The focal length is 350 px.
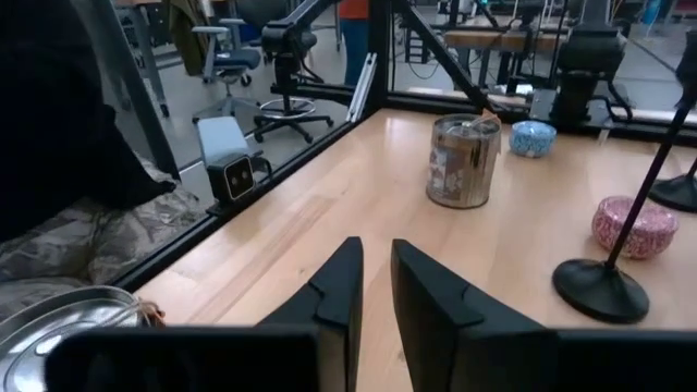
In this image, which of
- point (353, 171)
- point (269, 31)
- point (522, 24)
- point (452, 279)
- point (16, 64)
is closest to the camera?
point (452, 279)

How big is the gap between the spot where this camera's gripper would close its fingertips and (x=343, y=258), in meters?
0.023

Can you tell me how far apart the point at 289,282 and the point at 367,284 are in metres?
0.072

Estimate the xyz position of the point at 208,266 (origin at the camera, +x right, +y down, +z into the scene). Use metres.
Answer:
(-0.135, 0.071, 0.347)

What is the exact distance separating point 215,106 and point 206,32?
2.637 ft

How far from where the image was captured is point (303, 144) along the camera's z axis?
2650 millimetres

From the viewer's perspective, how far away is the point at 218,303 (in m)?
0.305

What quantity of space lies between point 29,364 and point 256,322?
152 millimetres

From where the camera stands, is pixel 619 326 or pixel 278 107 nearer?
pixel 619 326

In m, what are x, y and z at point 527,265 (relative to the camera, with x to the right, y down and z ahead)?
(0.172, 0.068, 0.334)

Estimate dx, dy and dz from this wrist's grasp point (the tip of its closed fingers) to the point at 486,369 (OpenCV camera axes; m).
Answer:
(0.009, 0.006, -0.060)

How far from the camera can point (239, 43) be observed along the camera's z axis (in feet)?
9.883

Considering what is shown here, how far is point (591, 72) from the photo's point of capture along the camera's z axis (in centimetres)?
56.5

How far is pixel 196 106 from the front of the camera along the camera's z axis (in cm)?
339.8

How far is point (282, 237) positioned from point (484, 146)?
23.7cm

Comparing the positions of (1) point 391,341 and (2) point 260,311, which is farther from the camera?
(2) point 260,311

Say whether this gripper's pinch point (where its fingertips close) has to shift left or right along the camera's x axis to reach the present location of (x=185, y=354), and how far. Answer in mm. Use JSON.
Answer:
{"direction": "left", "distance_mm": 26}

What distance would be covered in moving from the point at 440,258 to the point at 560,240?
5.18 inches

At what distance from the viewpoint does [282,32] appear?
778 mm

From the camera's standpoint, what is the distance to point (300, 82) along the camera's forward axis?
84.4 centimetres

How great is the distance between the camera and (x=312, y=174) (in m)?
0.505

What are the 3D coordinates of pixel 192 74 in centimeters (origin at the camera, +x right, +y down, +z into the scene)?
(-120.0, -92.4, 274.3)

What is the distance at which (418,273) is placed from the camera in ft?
0.264

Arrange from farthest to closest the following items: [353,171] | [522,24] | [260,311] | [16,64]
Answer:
[522,24], [353,171], [16,64], [260,311]

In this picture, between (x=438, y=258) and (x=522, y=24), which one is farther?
(x=522, y=24)

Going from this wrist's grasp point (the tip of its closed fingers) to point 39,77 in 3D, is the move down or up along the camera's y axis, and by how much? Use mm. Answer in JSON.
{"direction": "up", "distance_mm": 131}

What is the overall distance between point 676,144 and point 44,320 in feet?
2.576
